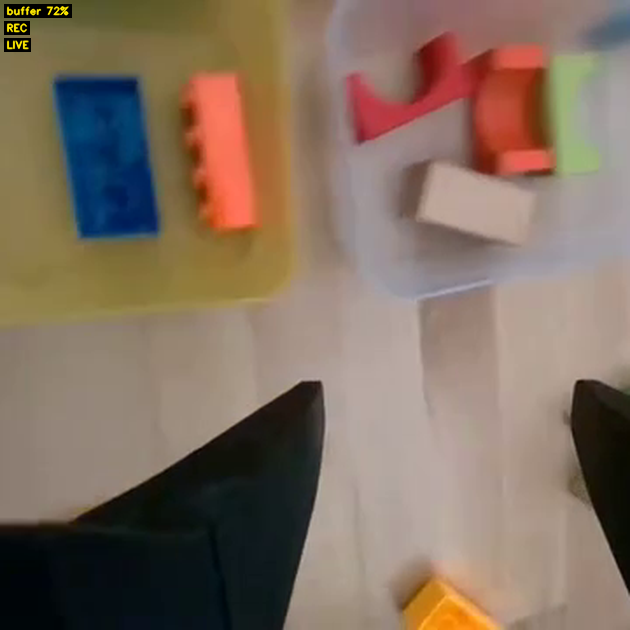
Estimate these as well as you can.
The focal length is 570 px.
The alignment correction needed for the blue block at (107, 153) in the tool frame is 132 millimetres to the left and 37 millimetres up.
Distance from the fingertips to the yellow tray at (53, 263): 222 millimetres.
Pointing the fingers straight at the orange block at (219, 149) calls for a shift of 87 millimetres to the left and 37 millimetres up.
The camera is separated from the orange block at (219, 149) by 237 millimetres.
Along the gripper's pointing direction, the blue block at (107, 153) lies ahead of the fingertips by 147 millimetres.
